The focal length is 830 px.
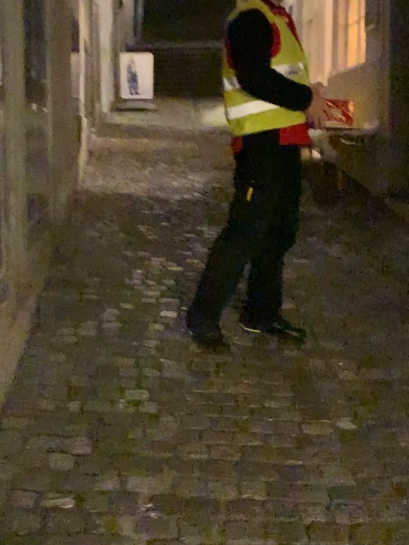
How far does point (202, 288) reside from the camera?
12.0 feet

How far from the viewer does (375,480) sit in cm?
259

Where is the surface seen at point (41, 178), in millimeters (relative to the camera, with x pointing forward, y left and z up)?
(4270, 846, 490)

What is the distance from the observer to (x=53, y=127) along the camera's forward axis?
173 inches

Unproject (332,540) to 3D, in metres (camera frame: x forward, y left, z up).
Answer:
(2.29, -0.33, -0.70)

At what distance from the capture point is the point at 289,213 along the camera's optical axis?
12.0ft

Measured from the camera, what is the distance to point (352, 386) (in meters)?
3.26

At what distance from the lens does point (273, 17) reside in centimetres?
343

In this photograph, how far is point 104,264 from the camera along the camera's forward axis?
184 inches

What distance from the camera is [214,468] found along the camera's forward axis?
2.61 meters

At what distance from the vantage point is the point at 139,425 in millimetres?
2855

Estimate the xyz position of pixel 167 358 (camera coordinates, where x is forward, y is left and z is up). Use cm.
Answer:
(345, 15, -35)
